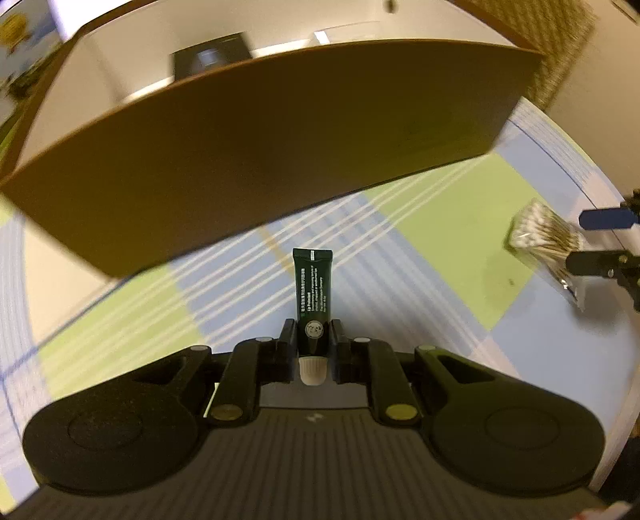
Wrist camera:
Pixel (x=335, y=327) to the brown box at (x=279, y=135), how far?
approx. 3.6 inches
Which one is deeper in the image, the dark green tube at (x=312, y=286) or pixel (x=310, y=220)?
pixel (x=310, y=220)
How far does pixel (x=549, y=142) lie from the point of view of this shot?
approx. 9.6 inches
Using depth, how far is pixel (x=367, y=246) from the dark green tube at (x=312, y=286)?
approx. 2.3 inches
